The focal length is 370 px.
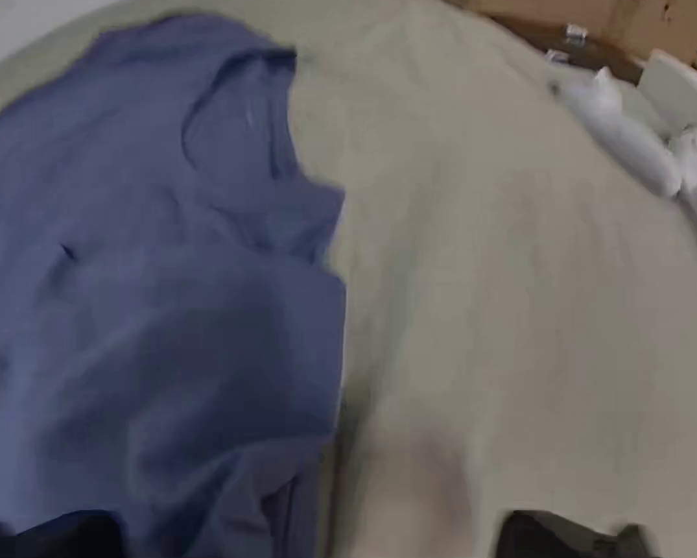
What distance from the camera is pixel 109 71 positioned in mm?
230

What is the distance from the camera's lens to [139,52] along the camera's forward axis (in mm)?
238

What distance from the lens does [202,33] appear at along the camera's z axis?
0.828 feet

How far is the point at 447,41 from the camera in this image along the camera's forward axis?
0.862ft
